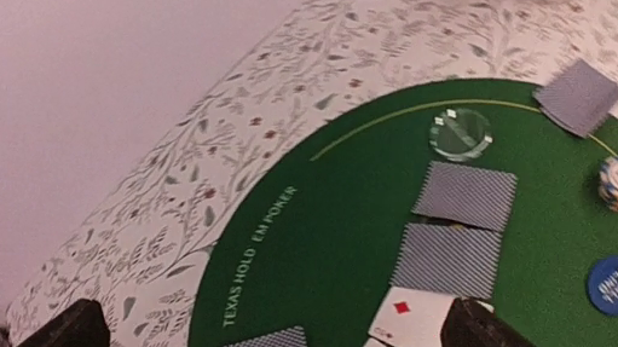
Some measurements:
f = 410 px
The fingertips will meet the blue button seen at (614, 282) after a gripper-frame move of 25.7 cm to the right, 12.0 cm down and 8.6 cm forward.
